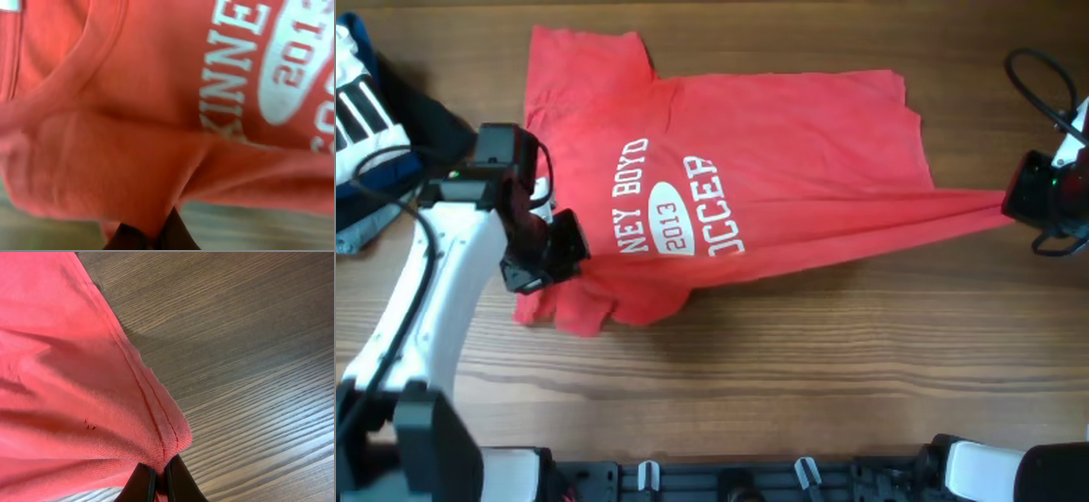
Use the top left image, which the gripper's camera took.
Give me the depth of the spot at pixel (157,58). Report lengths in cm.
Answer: Roughly 17.0 cm.
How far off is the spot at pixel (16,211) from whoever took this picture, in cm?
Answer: I'd estimate 20.5 cm.
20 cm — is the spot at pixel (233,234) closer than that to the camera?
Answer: No
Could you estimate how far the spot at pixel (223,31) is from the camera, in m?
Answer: Depth: 0.174 m.
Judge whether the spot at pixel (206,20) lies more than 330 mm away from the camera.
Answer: No
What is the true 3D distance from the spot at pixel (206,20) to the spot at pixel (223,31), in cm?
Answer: Just about 1.7 cm.
